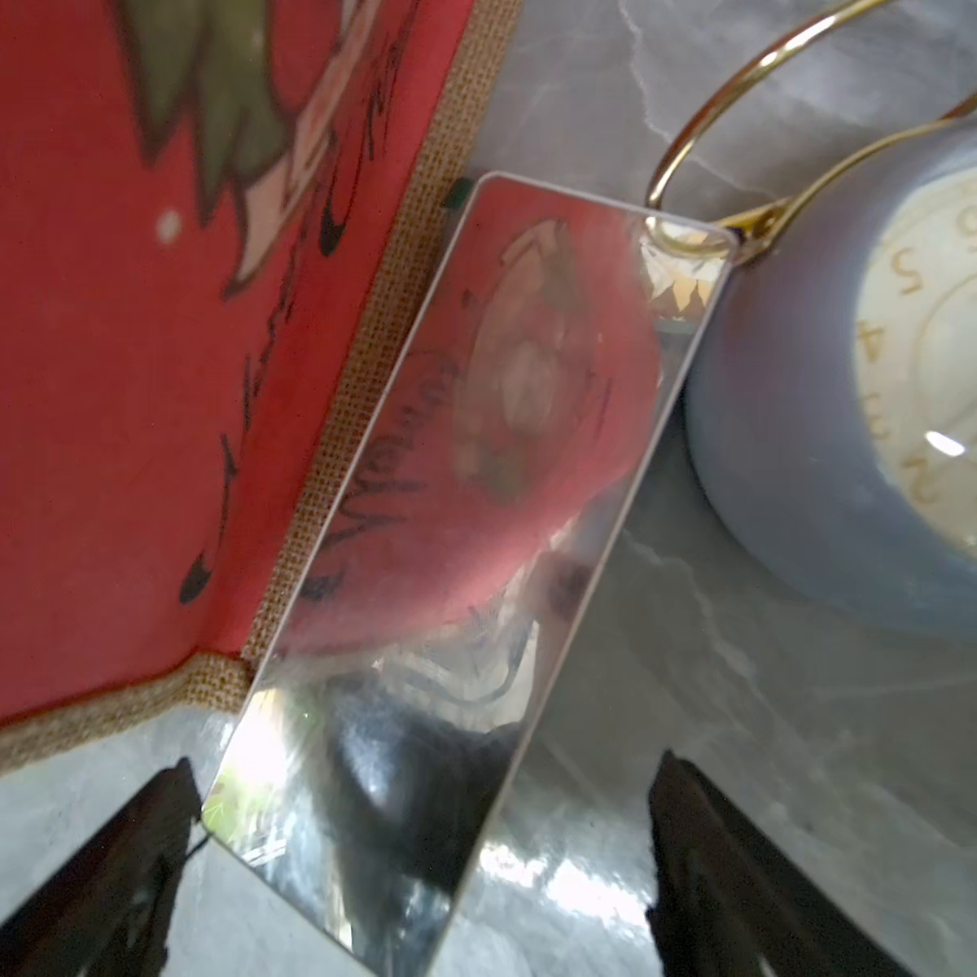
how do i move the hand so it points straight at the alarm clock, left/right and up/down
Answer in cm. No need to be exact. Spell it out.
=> right: nine centimetres, up: six centimetres
